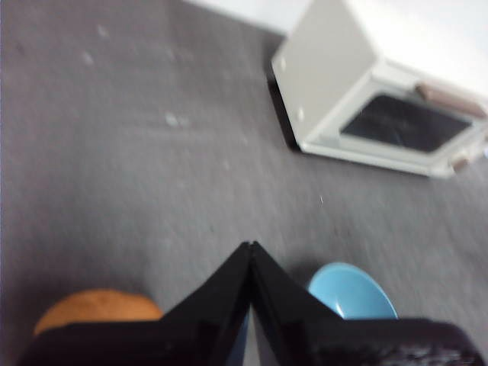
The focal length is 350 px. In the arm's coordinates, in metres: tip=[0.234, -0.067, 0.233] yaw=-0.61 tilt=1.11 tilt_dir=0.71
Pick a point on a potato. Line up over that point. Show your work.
Potato: at (94, 309)
Where the gripper would land: below the image
Offset right in the image ~ -0.040 m
Offset up in the image ~ 0.034 m
Image right, in the arm's axes = (cos(yaw), sin(yaw)) = (cos(-0.61), sin(-0.61)) = (0.820, -0.573)
Image up, in the arm's axes = (-sin(yaw), cos(yaw)) = (0.573, 0.820)
Move = offset right * image right + offset up * image up = -0.040 * (0.820, -0.573) + 0.034 * (0.573, 0.820) = (-0.013, 0.051) m
Target = tip + move = (0.234, -0.067) + (-0.013, 0.051) = (0.221, -0.016) m
Length of the move = sqrt((-0.013)**2 + 0.051**2) = 0.053 m
Lined up before the move (within 0.02 m)? 0.053 >= 0.02, so no
